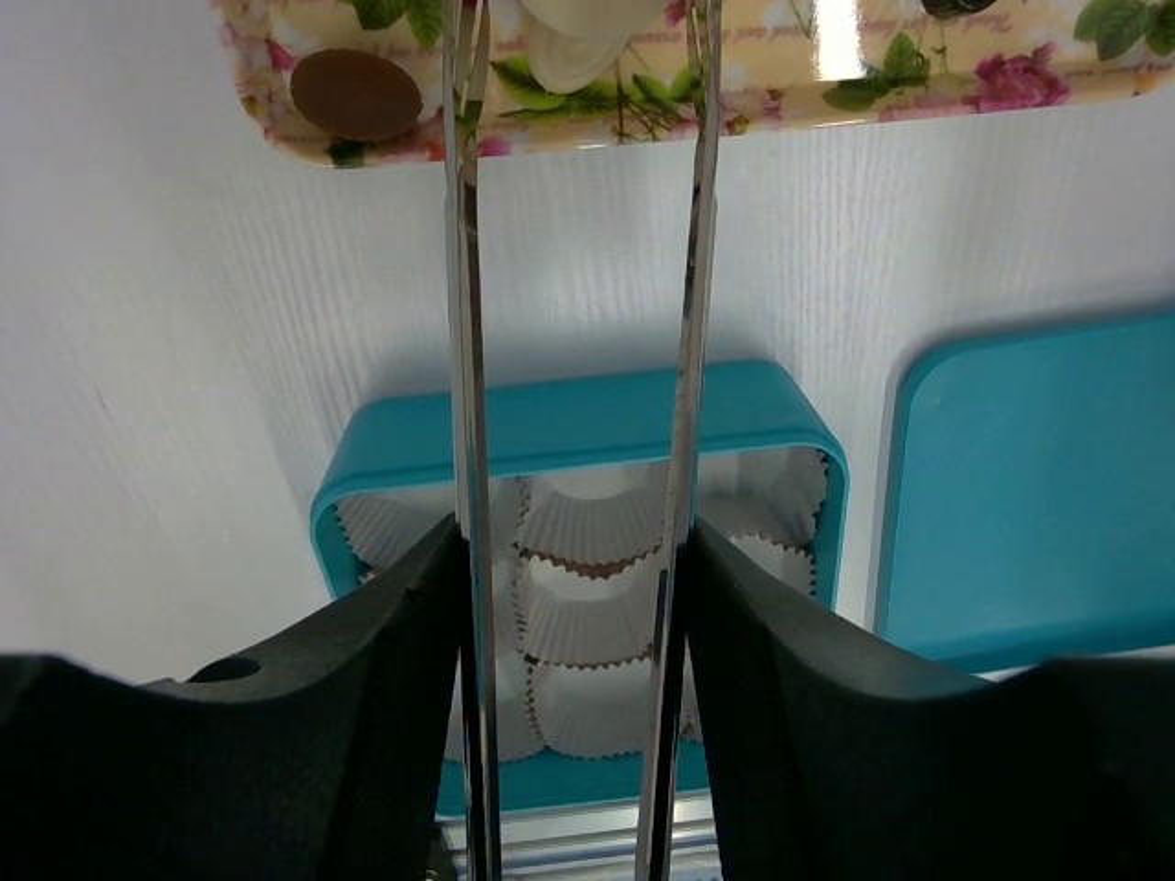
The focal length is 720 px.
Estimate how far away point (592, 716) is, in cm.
33.8
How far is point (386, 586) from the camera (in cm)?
10.3
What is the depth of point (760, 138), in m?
0.239
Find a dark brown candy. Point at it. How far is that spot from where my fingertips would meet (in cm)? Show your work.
Where the fingertips would meet: pixel (573, 533), depth ≈ 14.9 cm
Dark brown candy: pixel (349, 92), depth ≈ 20.6 cm
Forward = object depth - fingertip depth = 20.6 - 14.9 = 5.7 cm
Right of the fingertips ≈ -6.6 cm
Down from the fingertips ≈ -11.9 cm
Straight-line distance = √(forward² + right² + down²) = √(5.7² + (-6.6)² + (-11.9)²) = 14.8 cm
